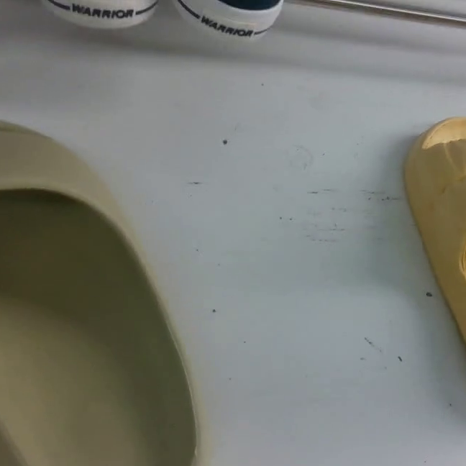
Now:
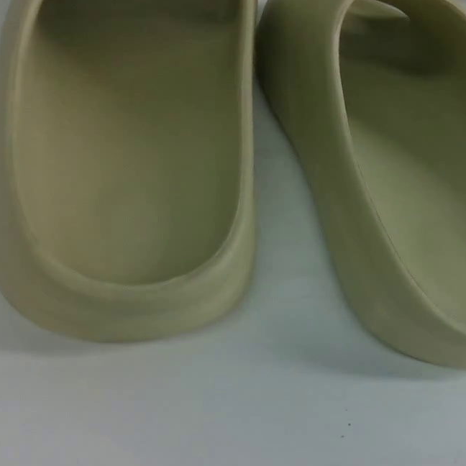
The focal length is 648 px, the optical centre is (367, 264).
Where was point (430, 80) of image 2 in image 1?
[64, 235]
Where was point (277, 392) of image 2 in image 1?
out of view
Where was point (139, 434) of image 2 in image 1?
out of view
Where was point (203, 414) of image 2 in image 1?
out of view
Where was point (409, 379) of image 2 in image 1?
out of view
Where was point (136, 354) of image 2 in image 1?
out of view
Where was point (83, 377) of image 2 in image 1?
out of view
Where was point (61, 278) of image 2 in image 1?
out of view
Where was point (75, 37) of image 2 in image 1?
out of view
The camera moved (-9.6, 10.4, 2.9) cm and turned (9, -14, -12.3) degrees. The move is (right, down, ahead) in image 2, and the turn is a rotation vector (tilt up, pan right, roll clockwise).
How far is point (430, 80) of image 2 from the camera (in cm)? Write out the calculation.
Match in image 1: (64, 235)
Lens distortion: small
Without the rotation = (64, 235) rotated by (-9, 14, 12.3) degrees = (241, 292)
Parallax in y = 292 − 80 = 212 px
Pixels from centre = 292 − 264 = 28 px
Depth = (focal length × move down − pixels from centre × move ahead) / parallax = (648 × 10.4 − 28 × 2.9) / 212 = (6739.2 − 81.2) / 212 = 6658 / 212 = 31.4 cm
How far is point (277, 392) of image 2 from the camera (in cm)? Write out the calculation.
Match in image 1: out of view, so can't triangulate
Depth by eye ≈ 22.1 cm
